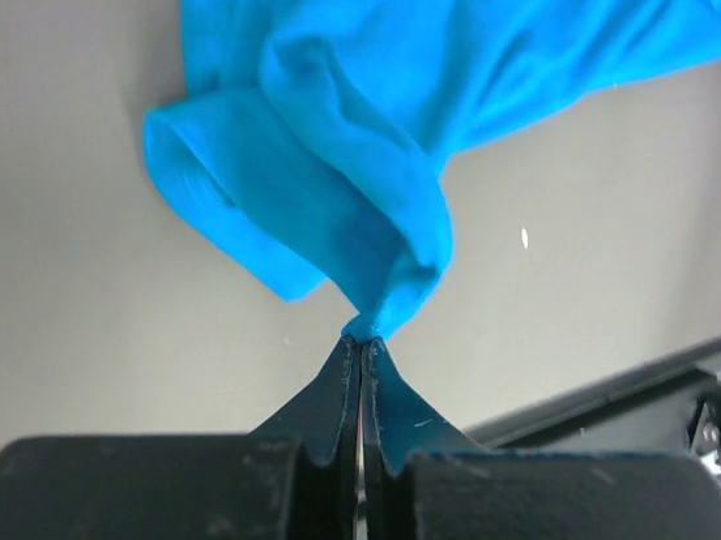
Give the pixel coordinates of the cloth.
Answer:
(324, 166)

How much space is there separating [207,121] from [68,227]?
0.062m

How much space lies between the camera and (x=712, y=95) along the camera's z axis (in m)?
0.297

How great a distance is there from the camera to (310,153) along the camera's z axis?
17.0cm

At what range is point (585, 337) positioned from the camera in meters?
0.327

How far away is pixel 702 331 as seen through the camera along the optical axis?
38.6 cm

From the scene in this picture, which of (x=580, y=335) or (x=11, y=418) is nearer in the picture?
(x=11, y=418)

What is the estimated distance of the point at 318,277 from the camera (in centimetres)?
21.8

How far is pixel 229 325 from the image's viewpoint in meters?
0.217

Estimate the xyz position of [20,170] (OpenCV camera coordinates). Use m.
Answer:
(-0.112, -0.033, 0.166)

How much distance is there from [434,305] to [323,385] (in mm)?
166

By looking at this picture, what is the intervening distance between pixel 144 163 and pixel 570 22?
181 mm

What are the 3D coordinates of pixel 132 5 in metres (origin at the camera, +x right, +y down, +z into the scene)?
(-0.073, -0.085, 0.164)

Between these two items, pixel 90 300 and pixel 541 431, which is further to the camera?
pixel 541 431

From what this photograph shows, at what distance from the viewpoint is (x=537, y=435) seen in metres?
0.342

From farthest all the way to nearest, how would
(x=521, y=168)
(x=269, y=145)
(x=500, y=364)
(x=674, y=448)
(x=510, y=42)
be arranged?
(x=674, y=448)
(x=500, y=364)
(x=521, y=168)
(x=510, y=42)
(x=269, y=145)

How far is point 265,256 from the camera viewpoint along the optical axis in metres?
0.205

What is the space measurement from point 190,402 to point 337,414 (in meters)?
0.155
